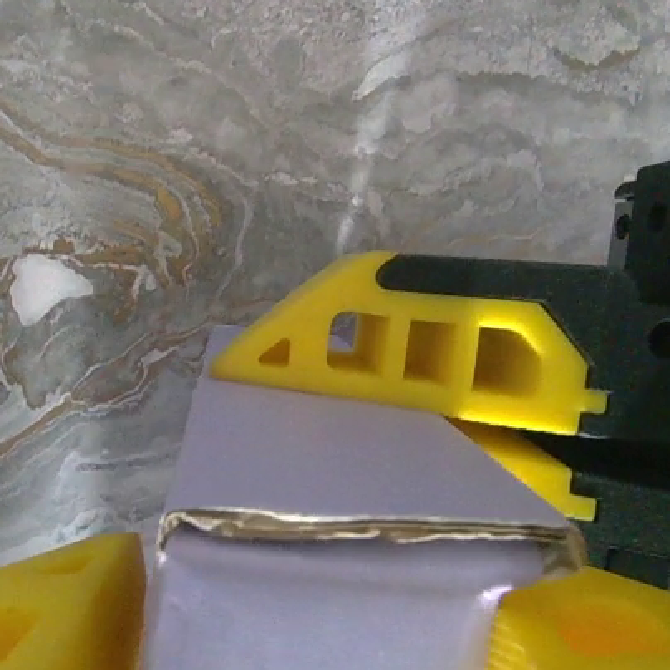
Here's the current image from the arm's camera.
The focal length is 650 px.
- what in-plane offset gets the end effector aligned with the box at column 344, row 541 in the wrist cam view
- 0.5 cm right and 2.7 cm up, then it's aligned.
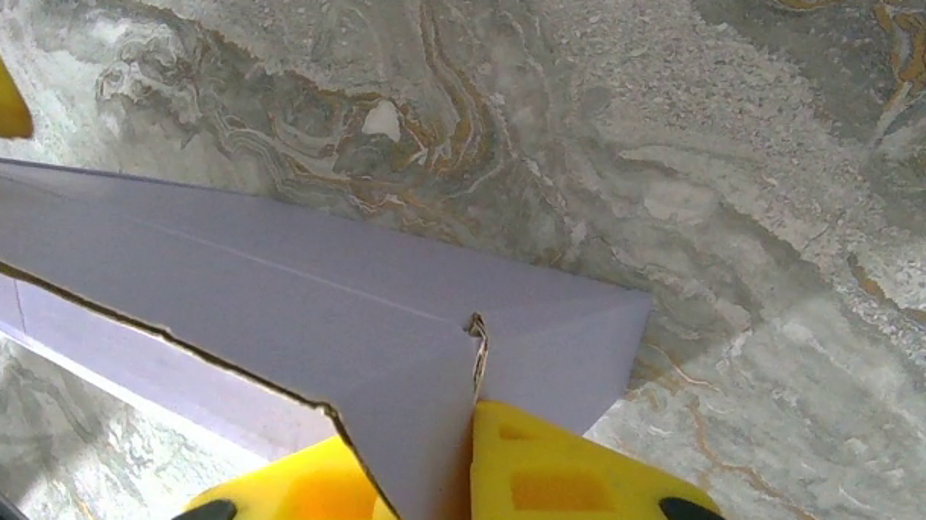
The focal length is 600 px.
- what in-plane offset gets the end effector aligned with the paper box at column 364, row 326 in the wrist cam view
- 1.4 cm left and 1.3 cm up, then it's aligned.
